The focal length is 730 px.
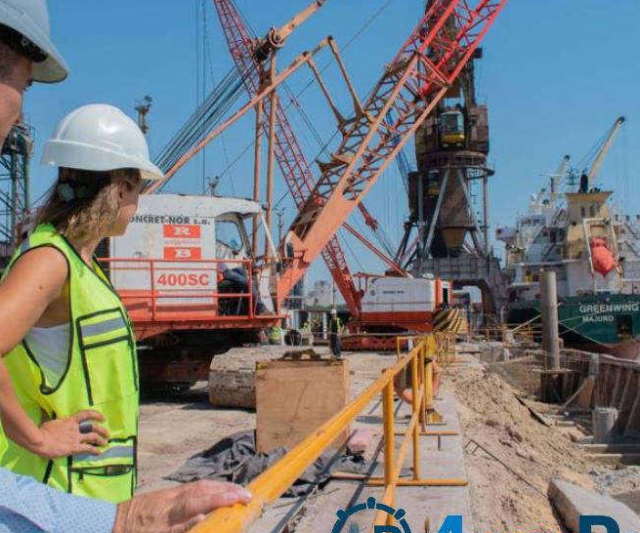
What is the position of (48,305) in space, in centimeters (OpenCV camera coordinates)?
(-78, 11, 209)

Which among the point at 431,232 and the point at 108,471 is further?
the point at 431,232

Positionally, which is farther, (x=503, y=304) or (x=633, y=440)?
(x=503, y=304)

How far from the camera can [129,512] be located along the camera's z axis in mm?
1114

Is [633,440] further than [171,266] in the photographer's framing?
Yes

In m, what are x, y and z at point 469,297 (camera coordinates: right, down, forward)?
(10.44, 2.15, 50.97)

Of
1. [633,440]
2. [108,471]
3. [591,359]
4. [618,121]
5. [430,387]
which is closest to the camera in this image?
[108,471]

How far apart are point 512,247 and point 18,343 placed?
145ft

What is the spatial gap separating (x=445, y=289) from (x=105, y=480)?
87.5ft

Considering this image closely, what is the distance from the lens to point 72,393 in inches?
82.9

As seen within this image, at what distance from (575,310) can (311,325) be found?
12887 millimetres

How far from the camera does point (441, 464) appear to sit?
6.01m

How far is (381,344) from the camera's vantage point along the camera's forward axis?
2268 centimetres

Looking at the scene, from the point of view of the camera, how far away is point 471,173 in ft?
145

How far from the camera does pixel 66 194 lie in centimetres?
235

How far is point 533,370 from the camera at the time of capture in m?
24.2

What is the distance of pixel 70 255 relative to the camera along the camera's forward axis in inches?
84.5

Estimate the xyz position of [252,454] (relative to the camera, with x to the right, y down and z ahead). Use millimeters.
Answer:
(-595, 1661, 6450)

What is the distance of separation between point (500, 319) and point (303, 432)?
35040 millimetres

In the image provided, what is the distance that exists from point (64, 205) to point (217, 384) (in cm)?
905

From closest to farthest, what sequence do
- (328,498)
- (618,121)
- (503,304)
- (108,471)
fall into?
1. (108,471)
2. (328,498)
3. (503,304)
4. (618,121)

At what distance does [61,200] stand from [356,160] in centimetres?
2257

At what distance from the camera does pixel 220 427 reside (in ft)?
31.5
